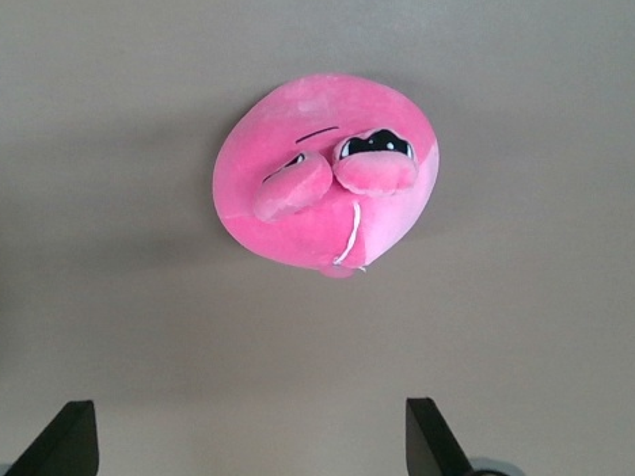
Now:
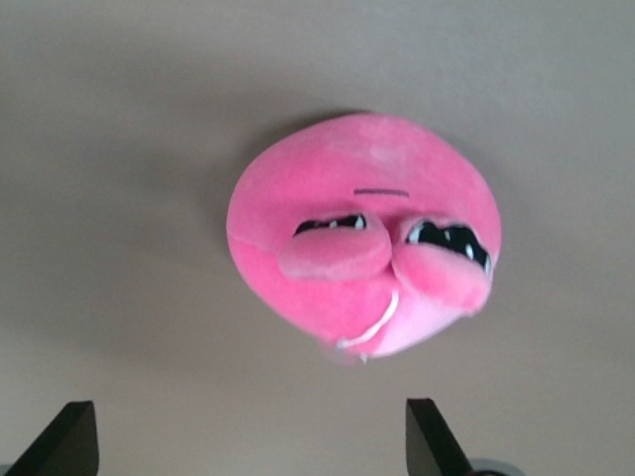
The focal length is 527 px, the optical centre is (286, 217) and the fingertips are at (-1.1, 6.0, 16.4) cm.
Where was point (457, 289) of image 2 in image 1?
[387, 175]
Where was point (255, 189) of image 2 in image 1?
[224, 173]
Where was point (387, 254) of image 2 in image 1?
[327, 172]
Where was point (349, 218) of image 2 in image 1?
[293, 160]
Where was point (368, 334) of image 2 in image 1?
[350, 243]
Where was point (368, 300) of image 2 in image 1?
[337, 218]
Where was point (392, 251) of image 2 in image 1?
[332, 169]
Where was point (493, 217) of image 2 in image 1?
[418, 119]
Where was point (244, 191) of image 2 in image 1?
[218, 179]
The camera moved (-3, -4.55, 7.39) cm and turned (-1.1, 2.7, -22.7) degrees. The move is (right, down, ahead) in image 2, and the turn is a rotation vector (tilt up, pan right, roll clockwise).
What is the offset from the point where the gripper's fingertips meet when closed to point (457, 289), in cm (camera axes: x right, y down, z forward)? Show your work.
Match in image 1: (387, 175)
Lens distortion: small
With the camera's turn undone = (387, 175) rotated by (1.1, -2.7, 22.7) degrees = (372, 203)
Disparity in y = 203 - 289 = -86 px
Pixels from centre = 203 - 217 = -14 px
Depth = (focal length × move down - pixels from centre × move ahead) / disparity = (527 × (-4.55) - (-14) × 7.39) / (-86) = (-2397.85 - (-103.46)) / (-86) = -2294.39 / (-86) = 26.7 cm
Right of the camera = (x - centre x) × depth / focal length = (457 - 286) × 26.7 / 527 = 8.7 cm
Down from the camera = (y - centre y) × depth / focal length = (289 - 217) × 26.7 / 527 = 3.6 cm
Offset = (right, down, depth) - fingertips = (8.7, 3.6, 26.7) - (-1.1, 6.0, 16.4) = (9.8, -2.4, 10.3) cm
Between the fingers? no
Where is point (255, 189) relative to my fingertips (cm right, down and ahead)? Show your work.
Match in image 1: (224, 173)
Lens distortion: small
With the camera's turn undone = (224, 173) rotated by (1.1, -2.7, 22.7) degrees = (223, 137)
Disparity in y = 137 - 189 = -52 px
Pixels from centre = 137 - 217 = -80 px
Depth = (focal length × move down - pixels from centre × move ahead) / disparity = (527 × (-4.55) - (-80) × 7.39) / (-52) = (-2397.85 - (-591.2)) / (-52) = -1806.65 / (-52) = 34.7 cm
Right of the camera = (x - centre x) × depth / focal length = (255 - 286) × 34.7 / 527 = -2.0 cm
Down from the camera = (y - centre y) × depth / focal length = (189 - 217) × 34.7 / 527 = -1.8 cm
Offset = (right, down, depth) - fingertips = (-2.0, -1.8, 34.7) - (-1.1, 6.0, 16.4) = (-0.9, -7.8, 18.3) cm
Between the fingers? no
